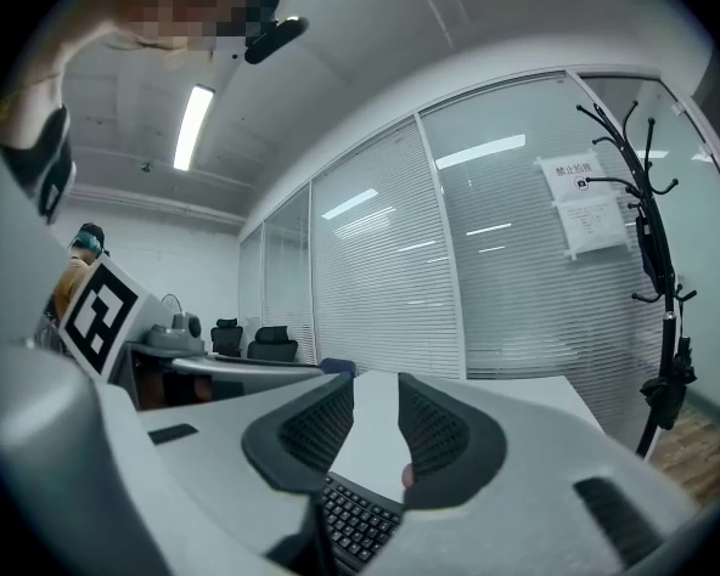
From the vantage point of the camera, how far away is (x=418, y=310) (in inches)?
35.62

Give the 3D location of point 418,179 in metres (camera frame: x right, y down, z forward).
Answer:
(0.334, -0.629, 0.921)

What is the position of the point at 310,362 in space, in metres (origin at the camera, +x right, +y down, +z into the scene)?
(-0.419, 0.631, 1.467)

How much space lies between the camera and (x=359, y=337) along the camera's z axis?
1.150m

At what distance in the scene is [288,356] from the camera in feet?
4.806

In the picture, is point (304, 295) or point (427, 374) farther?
point (304, 295)

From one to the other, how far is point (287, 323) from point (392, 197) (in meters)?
1.476

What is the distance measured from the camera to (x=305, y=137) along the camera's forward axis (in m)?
1.795

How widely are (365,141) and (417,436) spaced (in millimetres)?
1625

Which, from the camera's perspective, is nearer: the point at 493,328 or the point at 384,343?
the point at 493,328

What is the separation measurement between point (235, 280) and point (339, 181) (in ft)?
9.054

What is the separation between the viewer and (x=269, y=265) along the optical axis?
2.121m

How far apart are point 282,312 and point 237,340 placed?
1.273m

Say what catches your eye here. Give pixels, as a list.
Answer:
- keys (353, 519)

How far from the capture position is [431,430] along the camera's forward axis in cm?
7.0

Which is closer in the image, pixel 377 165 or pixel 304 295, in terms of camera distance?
pixel 377 165

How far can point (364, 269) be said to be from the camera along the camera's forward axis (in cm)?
114.6

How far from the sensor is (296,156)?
6.208ft
